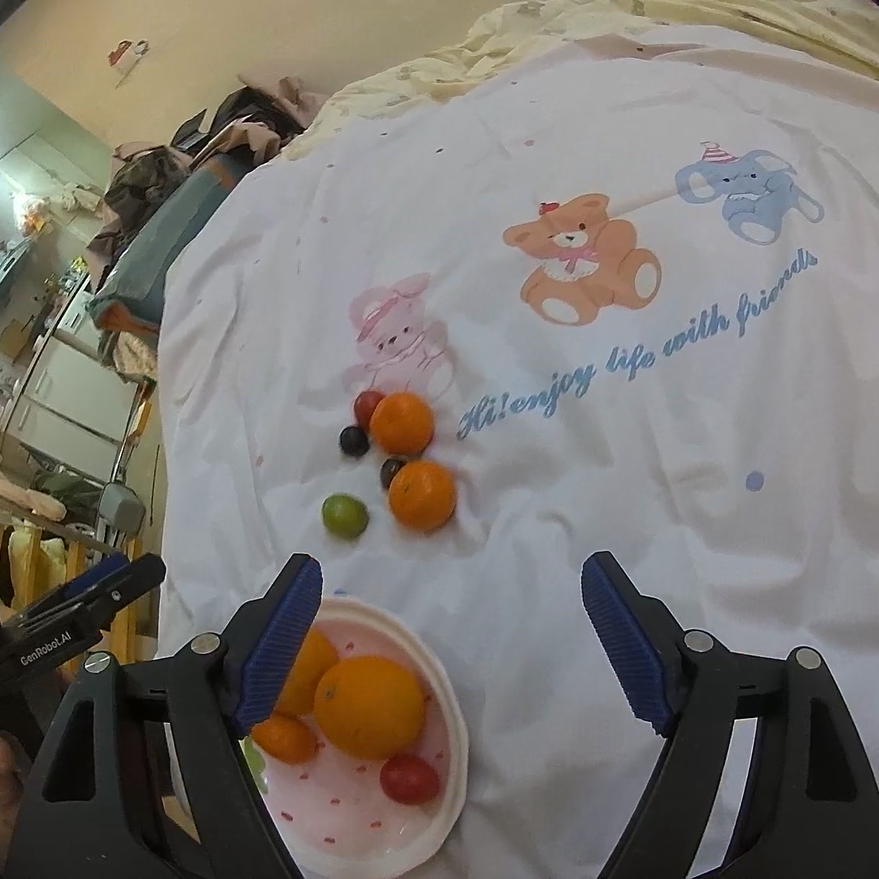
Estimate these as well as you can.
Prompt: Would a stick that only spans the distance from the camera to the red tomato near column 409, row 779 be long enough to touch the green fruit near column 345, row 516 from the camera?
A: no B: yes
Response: A

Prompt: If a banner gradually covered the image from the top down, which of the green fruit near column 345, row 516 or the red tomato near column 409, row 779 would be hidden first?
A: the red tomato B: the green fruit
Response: B

